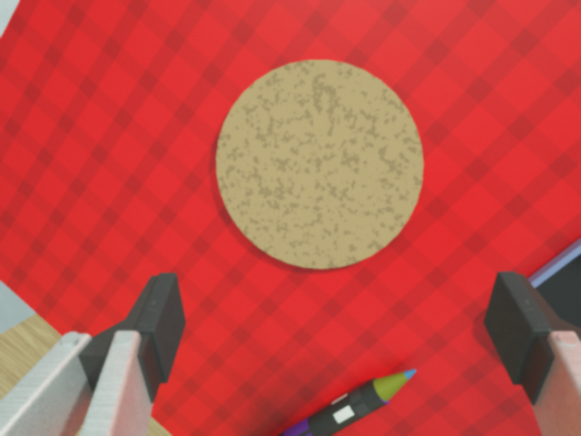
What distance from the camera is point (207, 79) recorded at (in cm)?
21.2

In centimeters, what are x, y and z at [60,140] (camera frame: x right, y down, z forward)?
(-12.3, -4.1, 23.7)

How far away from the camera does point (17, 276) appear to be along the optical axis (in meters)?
0.265

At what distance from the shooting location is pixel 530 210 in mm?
195

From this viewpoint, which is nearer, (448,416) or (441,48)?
(441,48)

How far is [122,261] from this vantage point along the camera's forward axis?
0.247 meters

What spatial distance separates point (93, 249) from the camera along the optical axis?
249mm

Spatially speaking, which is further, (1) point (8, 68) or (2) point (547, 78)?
(1) point (8, 68)

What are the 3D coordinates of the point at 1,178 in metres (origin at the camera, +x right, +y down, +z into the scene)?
(-0.163, -0.022, 0.251)

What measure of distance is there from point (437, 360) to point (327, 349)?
55 mm

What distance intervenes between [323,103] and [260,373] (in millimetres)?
148

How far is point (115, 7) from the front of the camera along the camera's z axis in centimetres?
21.3

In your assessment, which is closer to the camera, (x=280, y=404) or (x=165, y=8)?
(x=165, y=8)

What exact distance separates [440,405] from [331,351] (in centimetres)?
6.1

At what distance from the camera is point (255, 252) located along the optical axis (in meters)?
0.228

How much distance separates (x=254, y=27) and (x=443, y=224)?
124 millimetres

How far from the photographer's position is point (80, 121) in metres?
0.231

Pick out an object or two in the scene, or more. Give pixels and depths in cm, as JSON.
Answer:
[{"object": "marker", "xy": [350, 407], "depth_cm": 22.3}, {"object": "coaster", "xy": [320, 163], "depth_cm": 20.6}]
